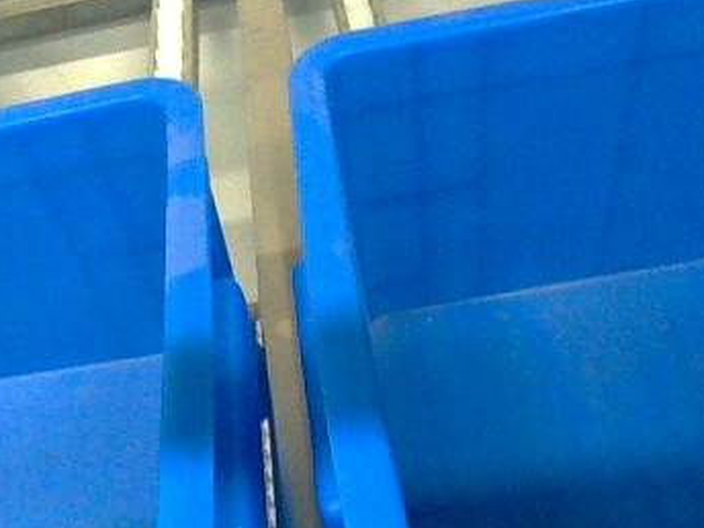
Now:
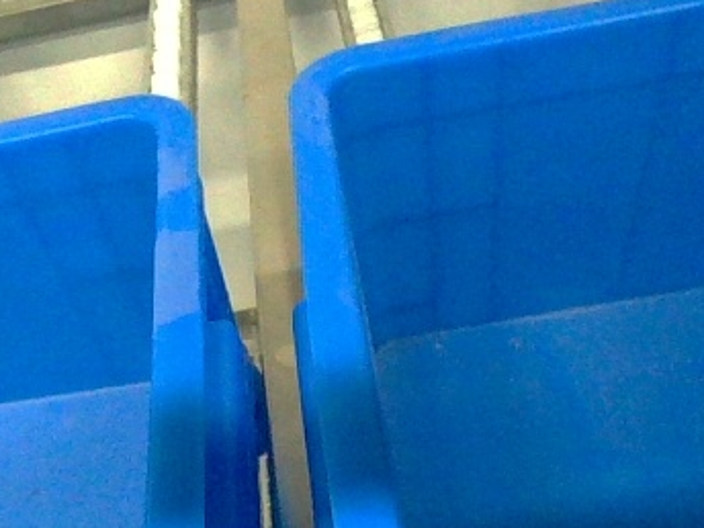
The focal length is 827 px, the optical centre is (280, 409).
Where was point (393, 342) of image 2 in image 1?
[386, 316]
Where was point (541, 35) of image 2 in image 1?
[523, 21]
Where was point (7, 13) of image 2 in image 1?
[13, 12]
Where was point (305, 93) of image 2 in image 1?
[304, 74]
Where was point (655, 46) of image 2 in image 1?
[629, 30]
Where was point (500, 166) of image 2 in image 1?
[487, 145]
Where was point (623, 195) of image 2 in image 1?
[602, 173]
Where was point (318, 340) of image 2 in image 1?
[317, 291]
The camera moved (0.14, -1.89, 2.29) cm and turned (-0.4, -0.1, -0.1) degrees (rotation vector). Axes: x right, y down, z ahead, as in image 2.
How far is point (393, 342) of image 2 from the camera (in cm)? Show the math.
Match in image 1: (386, 316)
Lens distortion: small
Corrected for the turn = (386, 316) rotated by (0.4, 0.1, 0.1) degrees = (388, 310)
Shift in y = 310 - 342 = -32 px
Pixels from centre = 310 - 409 = -99 px
Depth = (focal length * move down - pixels from centre * move ahead) / shift = (827 * (-1.89) - (-99) * 2.29) / (-32) = (-1563.03 - (-226.71)) / (-32) = -1336.32 / (-32) = 41.8 cm
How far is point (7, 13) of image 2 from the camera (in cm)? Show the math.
Match in image 1: (13, 12)
Lens distortion: small
Corrected for the turn = (13, 12) rotated by (0.4, 0.1, 0.1) degrees = (14, 5)
Shift in y = 5 - 13 = -8 px, too small to triangulate
Depth by eye ~ 86.7 cm
